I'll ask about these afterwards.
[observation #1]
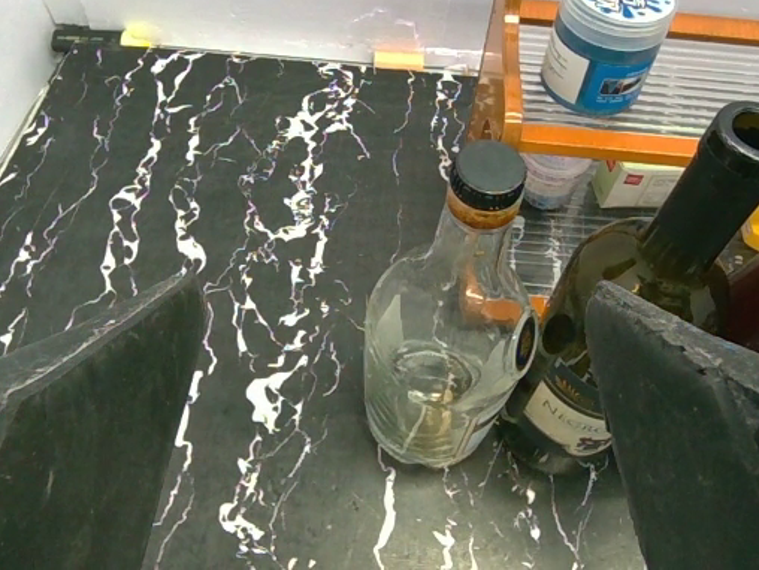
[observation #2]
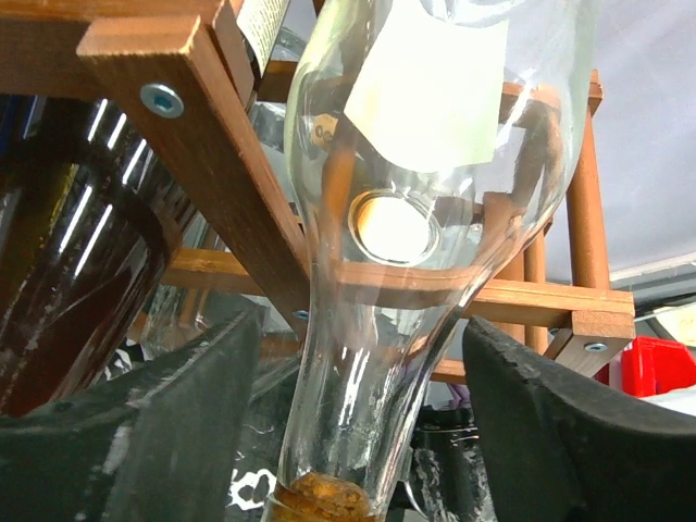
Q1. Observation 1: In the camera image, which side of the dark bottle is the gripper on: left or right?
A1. left

